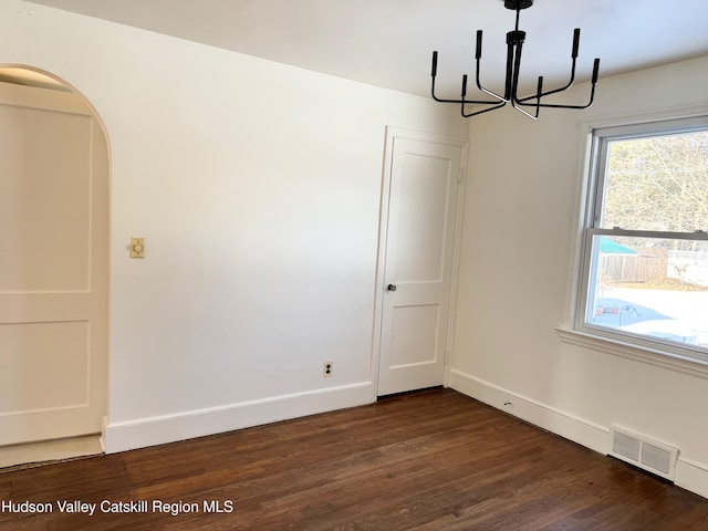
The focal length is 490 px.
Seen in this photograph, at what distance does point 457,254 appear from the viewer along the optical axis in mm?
4070

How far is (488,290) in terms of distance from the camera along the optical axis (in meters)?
3.85

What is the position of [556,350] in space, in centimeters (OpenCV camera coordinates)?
(140, 58, 335)

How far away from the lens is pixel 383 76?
10.6ft

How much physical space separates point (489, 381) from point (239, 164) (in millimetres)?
2497

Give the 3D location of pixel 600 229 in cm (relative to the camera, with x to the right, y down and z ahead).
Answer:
(158, -23, 313)

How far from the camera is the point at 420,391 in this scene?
4.04m

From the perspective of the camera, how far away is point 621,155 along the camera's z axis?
10.1ft

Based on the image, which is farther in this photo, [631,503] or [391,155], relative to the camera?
[391,155]

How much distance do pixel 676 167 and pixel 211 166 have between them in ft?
8.89

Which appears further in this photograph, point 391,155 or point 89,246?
point 391,155

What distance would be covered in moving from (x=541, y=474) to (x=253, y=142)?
8.61 ft

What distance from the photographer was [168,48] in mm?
2723

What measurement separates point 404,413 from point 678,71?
2.75 metres

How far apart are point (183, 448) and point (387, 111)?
2.63 m

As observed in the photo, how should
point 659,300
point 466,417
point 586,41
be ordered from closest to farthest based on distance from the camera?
point 586,41, point 659,300, point 466,417

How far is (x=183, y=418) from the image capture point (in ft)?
9.73

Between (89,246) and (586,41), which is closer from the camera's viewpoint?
(586,41)

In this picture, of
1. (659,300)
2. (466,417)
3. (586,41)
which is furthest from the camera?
(466,417)

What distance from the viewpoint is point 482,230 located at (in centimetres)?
389

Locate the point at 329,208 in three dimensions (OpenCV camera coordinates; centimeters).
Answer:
(-17, -40, 339)

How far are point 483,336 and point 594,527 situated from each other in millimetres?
1713

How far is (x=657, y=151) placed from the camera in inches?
113
